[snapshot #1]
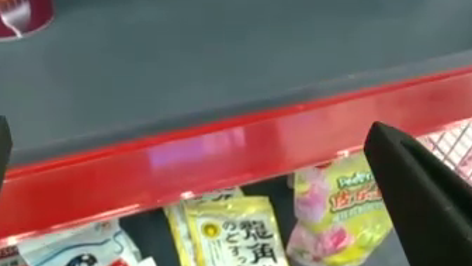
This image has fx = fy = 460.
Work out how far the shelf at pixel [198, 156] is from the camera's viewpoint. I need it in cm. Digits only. 25.4
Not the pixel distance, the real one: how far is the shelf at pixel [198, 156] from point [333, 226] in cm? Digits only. 40.9
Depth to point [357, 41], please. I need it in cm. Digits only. 32.5
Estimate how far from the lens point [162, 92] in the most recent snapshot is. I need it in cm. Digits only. 26.5
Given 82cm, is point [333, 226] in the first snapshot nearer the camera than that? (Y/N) Y.
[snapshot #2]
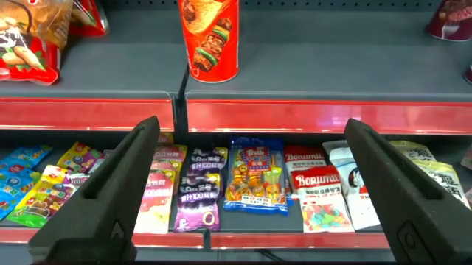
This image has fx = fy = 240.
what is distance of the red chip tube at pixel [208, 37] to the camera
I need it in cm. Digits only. 26.4
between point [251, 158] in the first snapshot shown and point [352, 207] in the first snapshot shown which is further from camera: point [352, 207] in the first snapshot shown
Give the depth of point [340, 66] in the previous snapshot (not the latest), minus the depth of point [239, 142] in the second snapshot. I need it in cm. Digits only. -42.8
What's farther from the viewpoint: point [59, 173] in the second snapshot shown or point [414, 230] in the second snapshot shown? point [59, 173] in the second snapshot shown
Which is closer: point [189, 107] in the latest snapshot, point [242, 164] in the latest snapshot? point [189, 107] in the latest snapshot
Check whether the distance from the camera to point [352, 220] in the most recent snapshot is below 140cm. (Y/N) Y.
